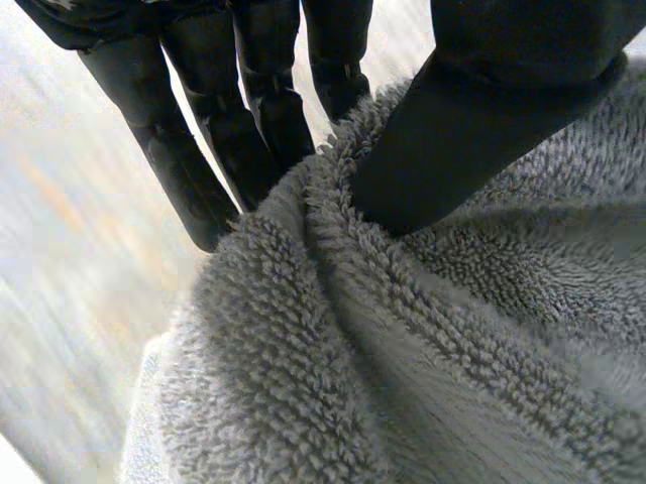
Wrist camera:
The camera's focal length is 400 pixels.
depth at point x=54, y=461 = 50cm
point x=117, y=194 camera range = 53cm
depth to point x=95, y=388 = 51cm
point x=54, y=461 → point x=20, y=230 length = 30cm
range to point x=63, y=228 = 52cm
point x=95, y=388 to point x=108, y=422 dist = 5cm
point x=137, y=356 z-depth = 52cm
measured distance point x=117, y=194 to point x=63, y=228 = 8cm
